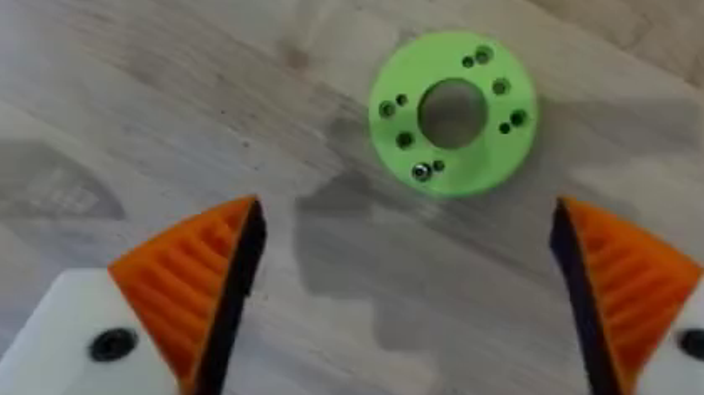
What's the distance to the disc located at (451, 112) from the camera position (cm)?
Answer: 33.6 centimeters
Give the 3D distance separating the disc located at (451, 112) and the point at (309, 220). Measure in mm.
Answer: 101 millimeters
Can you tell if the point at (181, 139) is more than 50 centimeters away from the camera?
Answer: nope
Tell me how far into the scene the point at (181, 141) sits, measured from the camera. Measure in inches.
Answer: 14.0 inches
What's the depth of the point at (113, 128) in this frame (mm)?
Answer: 359 millimeters
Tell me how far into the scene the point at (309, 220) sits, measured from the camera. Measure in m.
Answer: 0.354 meters
